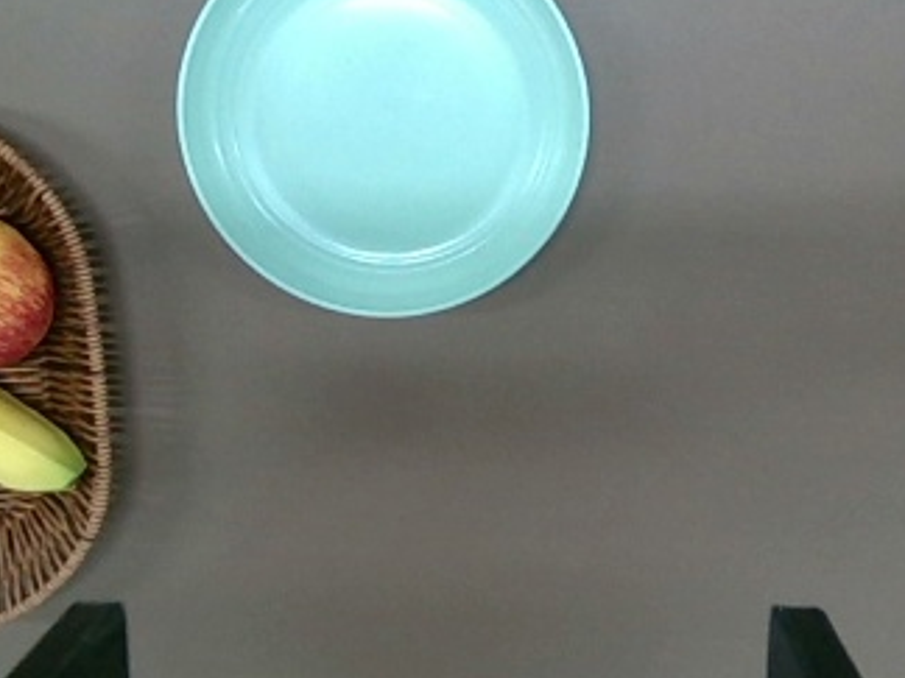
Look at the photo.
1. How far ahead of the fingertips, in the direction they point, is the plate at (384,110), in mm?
around 387 millimeters
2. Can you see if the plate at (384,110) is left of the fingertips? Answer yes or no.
yes
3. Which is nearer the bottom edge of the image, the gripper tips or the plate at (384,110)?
the gripper tips
